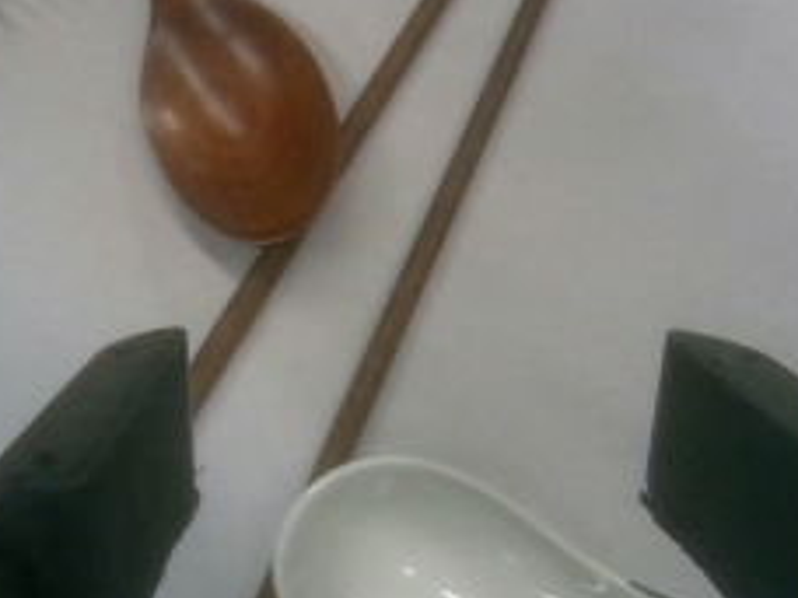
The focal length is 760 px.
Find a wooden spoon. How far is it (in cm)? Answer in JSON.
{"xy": [236, 99], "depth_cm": 15.9}
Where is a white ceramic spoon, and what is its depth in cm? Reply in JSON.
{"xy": [439, 592], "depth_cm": 14.9}
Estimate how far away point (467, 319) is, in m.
0.168
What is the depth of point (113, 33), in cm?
18.5
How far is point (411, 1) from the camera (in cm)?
18.1
